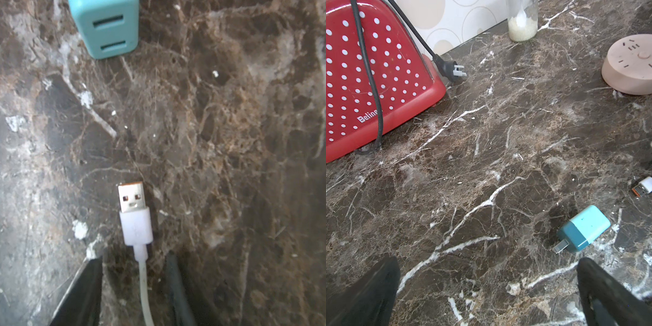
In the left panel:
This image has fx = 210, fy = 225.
Q: Along the gripper's axis, how far is the teal plug adapter at (104, 10) ahead of the jaws? In centimetres, please. A rough figure will do. Don't use digits.
A: three centimetres
Q: does the gripper's pointing line pass within 3.6 centimetres of the USB plug at (134, 211)
A: yes
Q: Should the hand be moved left or right to match up with the teal plug adapter at (104, 10)?
A: left
